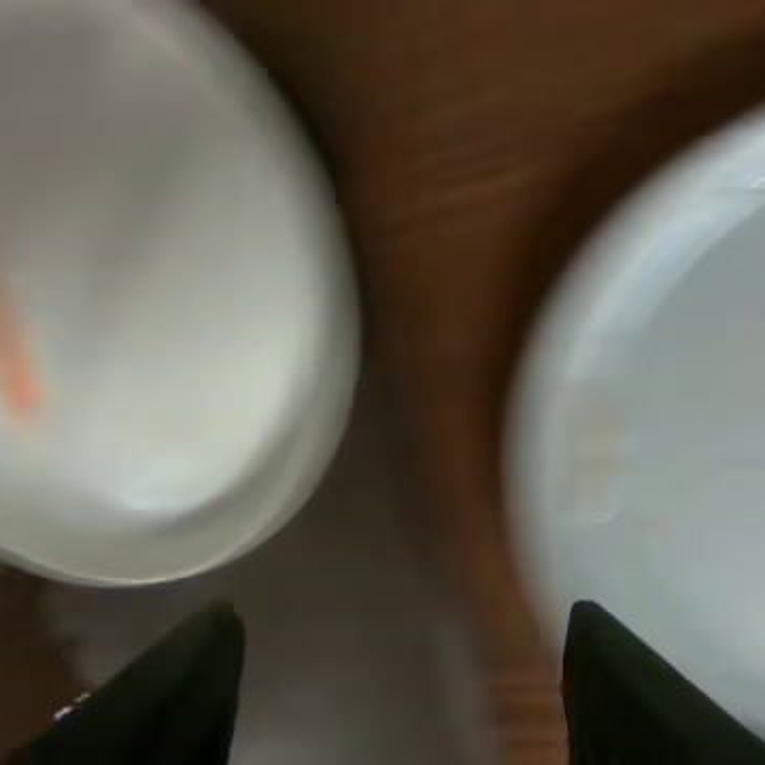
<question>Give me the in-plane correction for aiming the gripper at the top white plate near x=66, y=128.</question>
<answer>left by 0.104 m; up by 0.054 m</answer>
